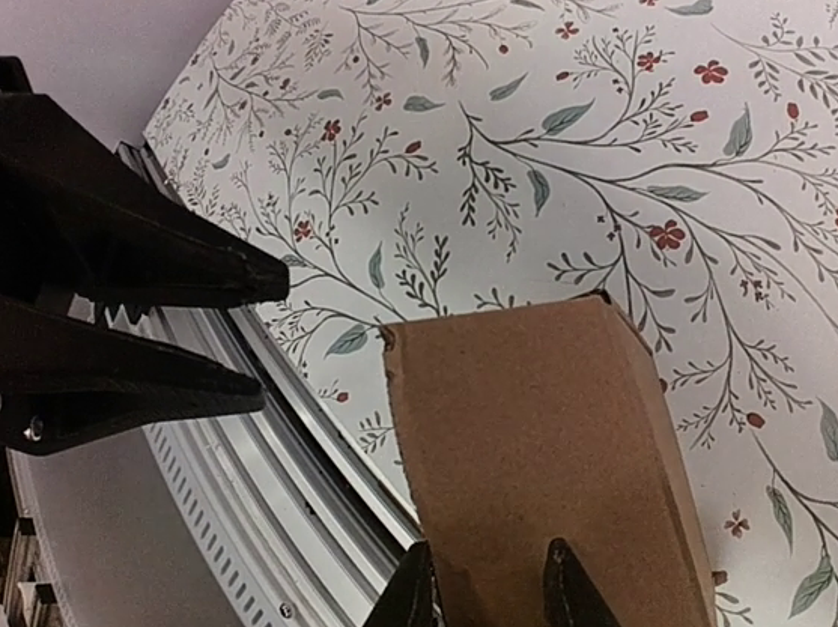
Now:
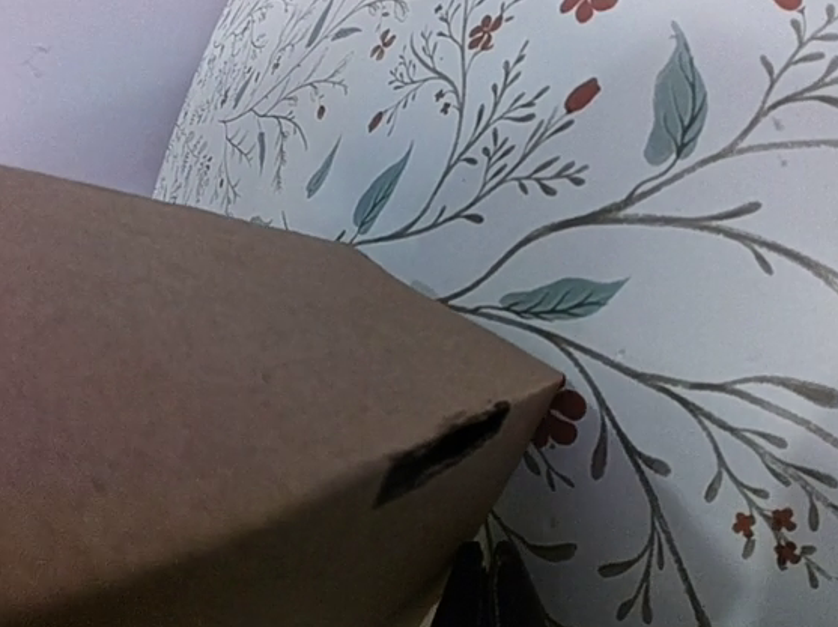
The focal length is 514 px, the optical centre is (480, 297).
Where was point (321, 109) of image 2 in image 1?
[503, 47]
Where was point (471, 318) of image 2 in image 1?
[630, 192]
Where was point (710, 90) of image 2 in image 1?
[754, 135]
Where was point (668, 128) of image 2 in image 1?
[734, 143]
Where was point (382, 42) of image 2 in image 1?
[567, 29]
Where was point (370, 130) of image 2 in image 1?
[558, 79]
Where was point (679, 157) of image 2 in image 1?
[736, 155]
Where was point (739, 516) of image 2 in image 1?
[742, 281]
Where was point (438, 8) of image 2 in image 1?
[615, 29]
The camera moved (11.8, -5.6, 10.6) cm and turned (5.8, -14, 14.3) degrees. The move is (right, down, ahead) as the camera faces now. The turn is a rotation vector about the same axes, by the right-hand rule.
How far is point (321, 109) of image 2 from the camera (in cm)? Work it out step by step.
In image 1: (503, 47)
Lens distortion: too large to triangulate
Depth ≈ 19.8 cm
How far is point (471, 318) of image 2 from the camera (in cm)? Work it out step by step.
In image 1: (630, 192)
Lens distortion: small
Corrected for the turn = (630, 192) rotated by (-5.8, 14, -14.3) degrees = (746, 184)
Shift in x = 746 - 471 = 275 px
Pixels from centre = 746 - 480 = 266 px
Depth = (focal length · move right - pixels from centre · move ahead) / shift = (514 · 11.8 - 266 · 10.6) / 275 = (6065.2 - 2819.6) / 275 = 3245.6 / 275 = 11.8 cm
